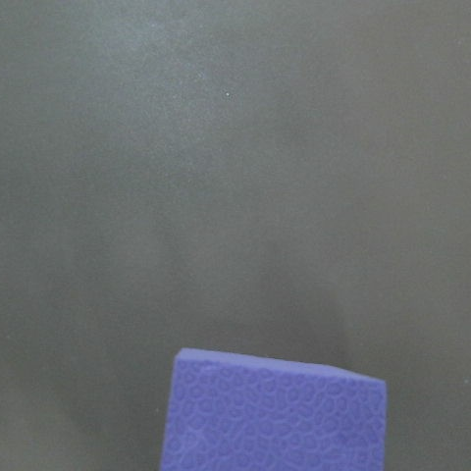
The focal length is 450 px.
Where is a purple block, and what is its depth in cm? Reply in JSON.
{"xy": [245, 412], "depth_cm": 13.0}
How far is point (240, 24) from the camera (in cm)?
22.1
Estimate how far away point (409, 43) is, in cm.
22.2
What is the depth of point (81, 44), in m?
0.217
